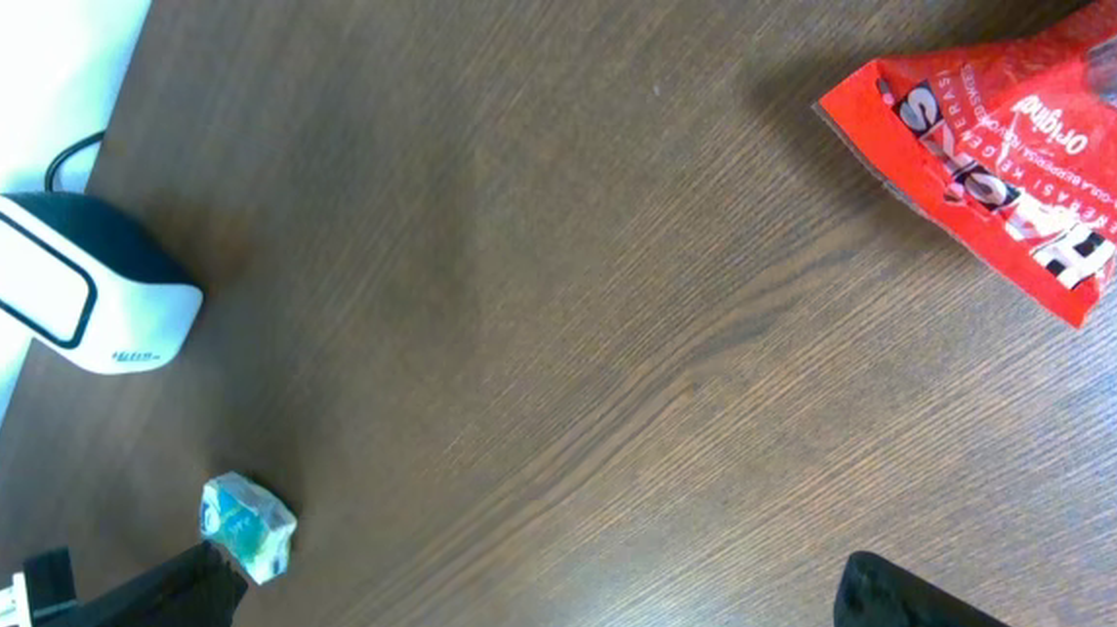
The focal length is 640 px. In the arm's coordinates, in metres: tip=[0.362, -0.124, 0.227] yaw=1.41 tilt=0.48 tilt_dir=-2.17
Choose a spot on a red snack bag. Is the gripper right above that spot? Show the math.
Red snack bag: pixel (998, 127)
Where the gripper would land: (743, 322)
Gap right in the image: about 0.081 m
Gap up in the image: about 0.081 m
Image right, in the arm's axes = (cos(yaw), sin(yaw)) = (cos(1.41), sin(1.41)) = (0.160, 0.987)
Image up, in the arm's axes = (-sin(yaw), cos(yaw)) = (-0.987, 0.160)
Move = gap right * image right + gap up * image up = 0.081 * (0.160, 0.987) + 0.081 * (-0.987, 0.160) = (-0.067, 0.093) m
New position = tip + move = (0.362, -0.124) + (-0.067, 0.093) = (0.295, -0.031) m
Length of the move = sqrt((-0.067)^2 + 0.093^2) = 0.115 m
Lined up (within 0.02 m)? 0.115 >= 0.02, so no
